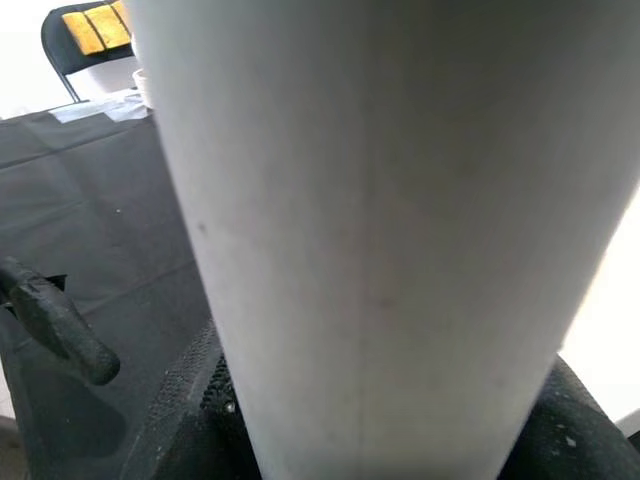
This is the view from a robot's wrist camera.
Q1. Tell me the distance from the viewpoint to the surface at x=320, y=459. (in inches)
A1. 2.4 inches

Q2. From the camera, how far is the surface at x=318, y=117? (in inches)
A2. 1.5 inches

Q3. Work out how far the surface at x=491, y=363 is from the camera's viewpoint. (in inches)
A3. 2.1 inches

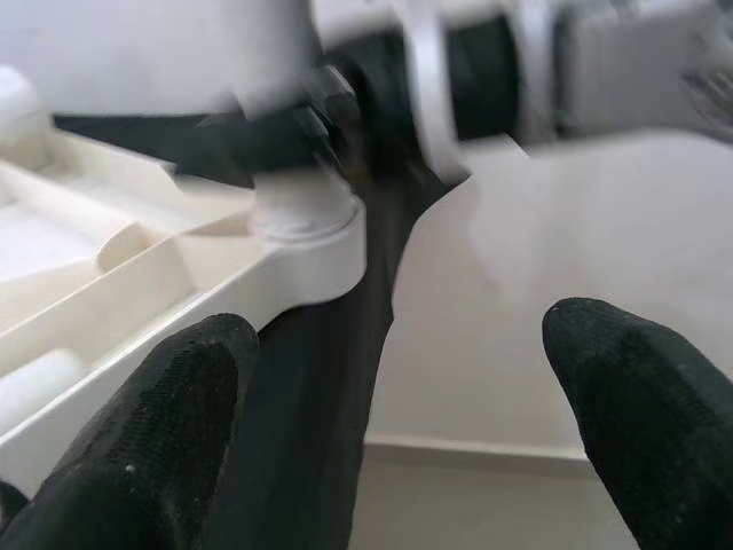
Q4. Tell me the distance from the viewpoint to the surface at x=125, y=414. (in inches)
A4. 2.5 inches

Q5. From the camera, how far is the surface at x=174, y=481? (in inches)
A5. 2.4 inches

Q6. Work out how far the surface at x=45, y=312 is from the camera's viewpoint. (in inches)
A6. 7.6 inches

